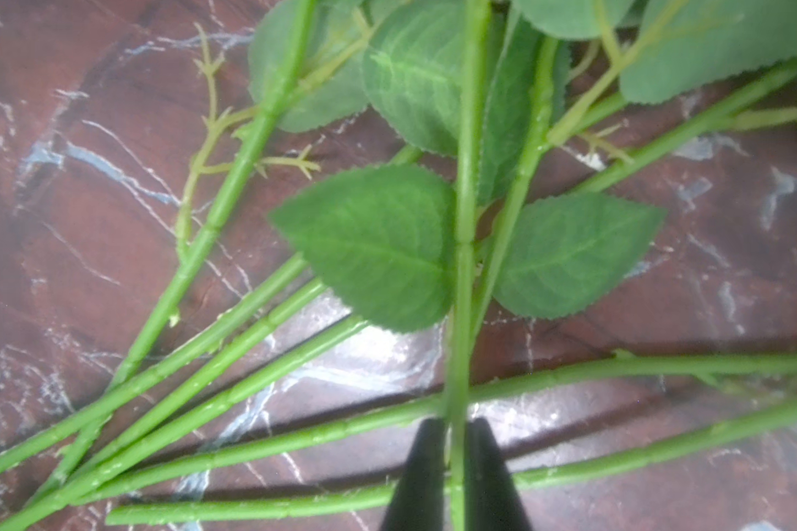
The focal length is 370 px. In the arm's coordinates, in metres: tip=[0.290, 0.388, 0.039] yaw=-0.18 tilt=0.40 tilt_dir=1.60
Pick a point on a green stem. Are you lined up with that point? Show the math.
Green stem: at (770, 363)
Spot straight below the gripper: (460, 386)
Gap right in the image ~ 0.090 m
Gap up in the image ~ 0.012 m
Image right, in the arm's axes = (cos(yaw), sin(yaw)) = (cos(-0.18), sin(-0.18)) = (0.984, -0.179)
Image up, in the arm's axes = (-sin(yaw), cos(yaw)) = (0.179, 0.984)
Move = gap right * image right + gap up * image up = 0.090 * (0.984, -0.179) + 0.012 * (0.179, 0.984) = (0.091, -0.004) m
Target = tip + move = (0.290, 0.388) + (0.091, -0.004) = (0.381, 0.384) m
Distance to move = sqrt(0.091**2 + (-0.004)**2) = 0.091 m
Lined up (within 0.02 m)? 0.091 >= 0.02, so no
